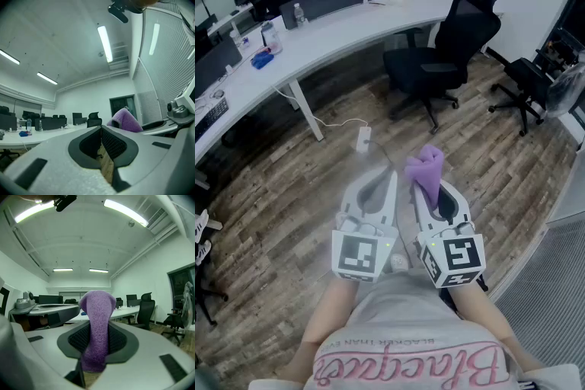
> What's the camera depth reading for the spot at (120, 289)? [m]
Maybe 3.74 meters.
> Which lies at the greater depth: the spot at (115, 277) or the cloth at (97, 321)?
The spot at (115, 277) sits farther back.
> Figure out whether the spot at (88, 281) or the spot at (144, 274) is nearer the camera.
It looks like the spot at (144, 274) is nearer.
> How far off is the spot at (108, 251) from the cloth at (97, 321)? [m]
They're about 3.26 meters apart.
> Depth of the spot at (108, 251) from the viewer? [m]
That's 2.52 meters.
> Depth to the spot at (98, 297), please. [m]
The camera is 0.11 meters from the spot at (98, 297).
